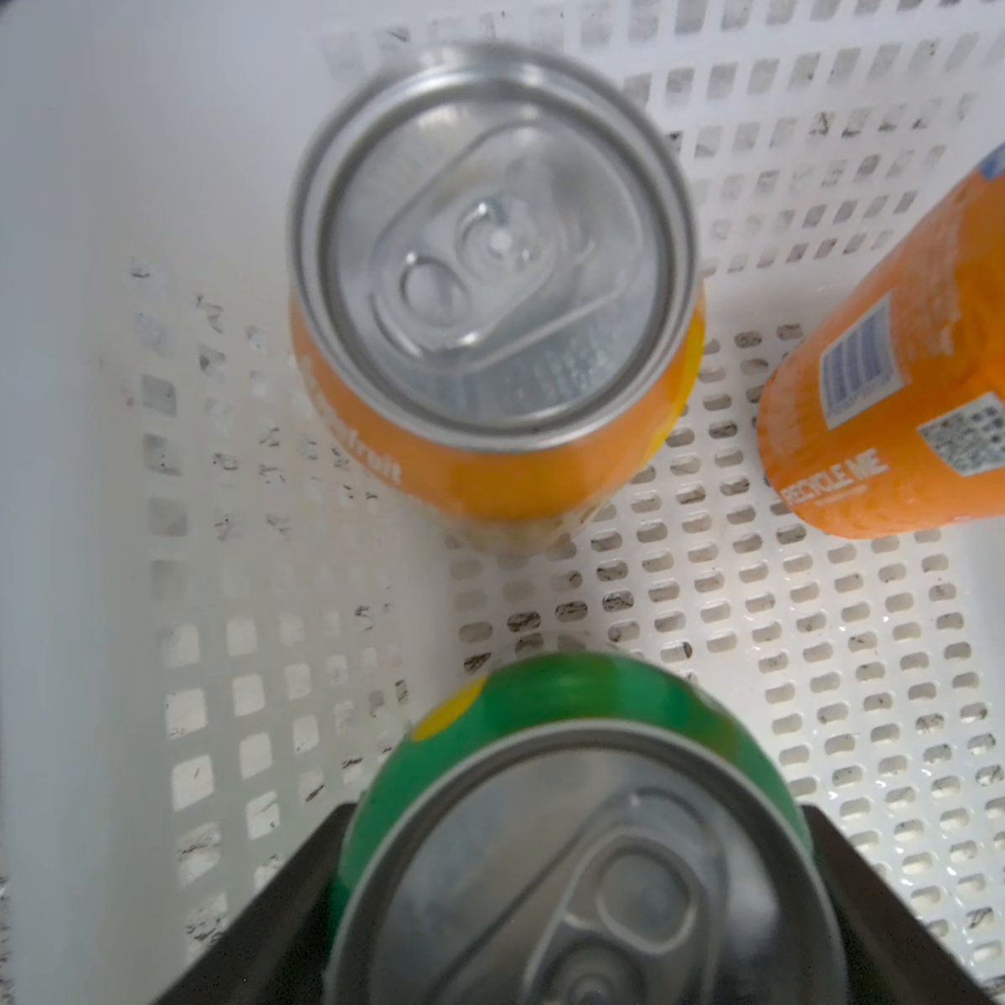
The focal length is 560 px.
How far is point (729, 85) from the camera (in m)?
0.13
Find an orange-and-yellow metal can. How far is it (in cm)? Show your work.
Pixel: (499, 316)
Endpoints: (339, 443), (650, 123)
Apparent size = √((650 − 339)² + (443 − 123)²) = 446 px
Actual size ≈ 6.0 cm
Distance from the camera = focal length × actual size / apparent size = 560 × 6.0 / 446 = 7.5 cm
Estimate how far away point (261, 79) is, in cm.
10.7
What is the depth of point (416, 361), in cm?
7.2
